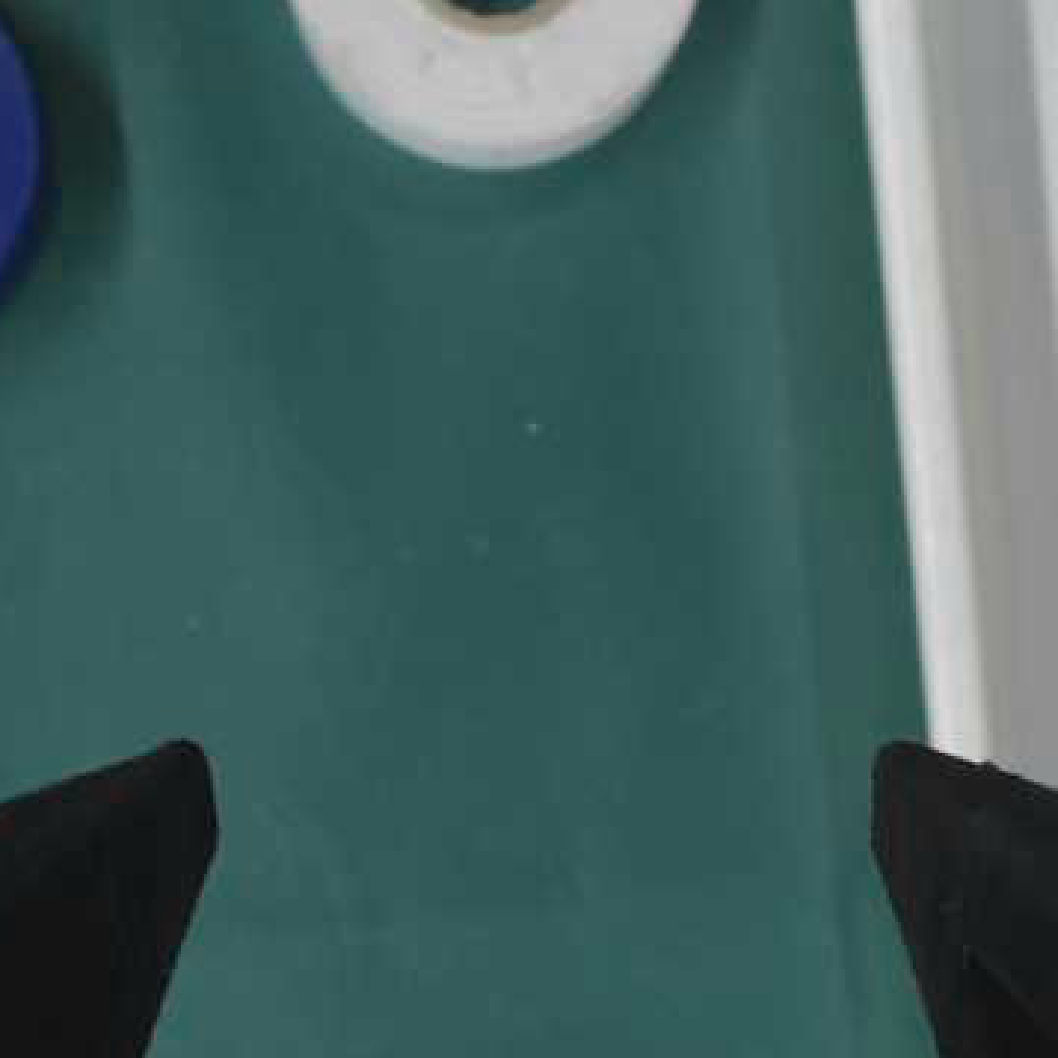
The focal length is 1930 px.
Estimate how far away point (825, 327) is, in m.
0.36
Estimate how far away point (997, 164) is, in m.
0.36
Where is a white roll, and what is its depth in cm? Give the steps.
Location: (514, 87)
Endpoints: (327, 82), (656, 82)
Size in pixels = 656 - 327 = 329 px
True size: about 5.9 cm
Distance from the camera = focal length * true size / size in pixels = 1930 * 5.9 / 329 = 34.6 cm
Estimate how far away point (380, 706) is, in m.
0.36
